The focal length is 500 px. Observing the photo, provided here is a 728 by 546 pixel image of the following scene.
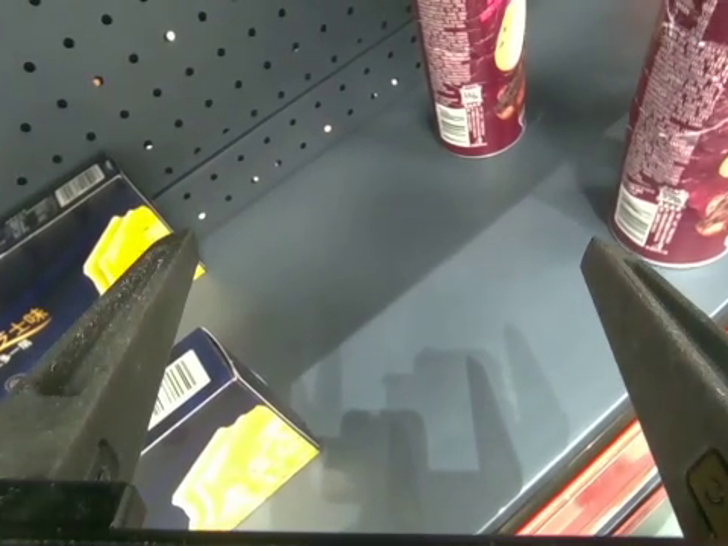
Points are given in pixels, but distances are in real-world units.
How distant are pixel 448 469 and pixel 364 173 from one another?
218mm

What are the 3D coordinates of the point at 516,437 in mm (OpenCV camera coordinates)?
(74, 81, 244)

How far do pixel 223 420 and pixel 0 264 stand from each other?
0.517 ft

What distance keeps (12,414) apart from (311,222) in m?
0.291

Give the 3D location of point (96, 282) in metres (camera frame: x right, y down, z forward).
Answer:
(-0.152, 0.006, 0.276)

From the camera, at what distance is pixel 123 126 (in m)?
0.282

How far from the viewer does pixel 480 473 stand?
23.7cm

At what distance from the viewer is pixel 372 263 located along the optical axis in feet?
1.061

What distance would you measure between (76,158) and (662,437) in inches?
11.73

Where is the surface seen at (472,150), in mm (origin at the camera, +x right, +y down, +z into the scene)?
(76, -86, 354)

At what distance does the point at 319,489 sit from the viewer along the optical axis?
0.246 m

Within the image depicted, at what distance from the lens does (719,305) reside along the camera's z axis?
0.264 metres

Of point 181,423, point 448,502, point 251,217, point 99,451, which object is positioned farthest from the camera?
point 251,217

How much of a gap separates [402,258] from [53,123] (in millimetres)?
211

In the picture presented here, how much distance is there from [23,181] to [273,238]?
0.500 feet

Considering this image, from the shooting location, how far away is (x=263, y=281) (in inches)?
13.03

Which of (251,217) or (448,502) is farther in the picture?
(251,217)

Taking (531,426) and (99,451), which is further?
(531,426)

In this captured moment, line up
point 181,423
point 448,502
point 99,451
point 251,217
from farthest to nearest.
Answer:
1. point 251,217
2. point 448,502
3. point 181,423
4. point 99,451

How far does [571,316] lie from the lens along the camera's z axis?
0.275m

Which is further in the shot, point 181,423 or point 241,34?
point 241,34

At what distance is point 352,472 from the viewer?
0.248 metres

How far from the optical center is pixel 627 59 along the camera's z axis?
0.404 meters
